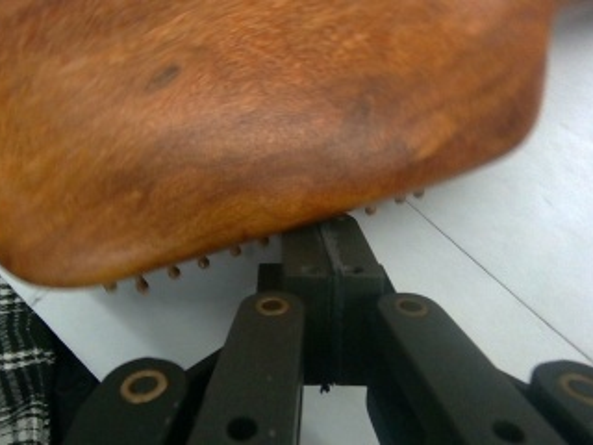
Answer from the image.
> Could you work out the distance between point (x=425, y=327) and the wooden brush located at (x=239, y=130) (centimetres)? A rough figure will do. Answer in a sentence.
The real-world distance between point (x=425, y=327) and the wooden brush located at (x=239, y=130) is approximately 5 cm.
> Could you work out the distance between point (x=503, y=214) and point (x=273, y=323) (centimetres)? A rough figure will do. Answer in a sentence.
The real-world distance between point (x=503, y=214) and point (x=273, y=323) is approximately 9 cm.
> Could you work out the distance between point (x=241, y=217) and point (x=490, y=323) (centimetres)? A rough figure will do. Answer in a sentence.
The real-world distance between point (x=241, y=217) and point (x=490, y=323) is approximately 9 cm.
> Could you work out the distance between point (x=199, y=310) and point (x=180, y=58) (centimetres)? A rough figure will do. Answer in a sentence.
The real-world distance between point (x=199, y=310) and point (x=180, y=58) is approximately 8 cm.
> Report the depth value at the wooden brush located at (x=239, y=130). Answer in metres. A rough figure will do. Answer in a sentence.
Relative to the camera, the wooden brush located at (x=239, y=130) sits at a depth of 0.08 m.
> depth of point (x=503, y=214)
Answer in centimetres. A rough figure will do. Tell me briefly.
In camera coordinates, point (x=503, y=214) has a depth of 12 cm.
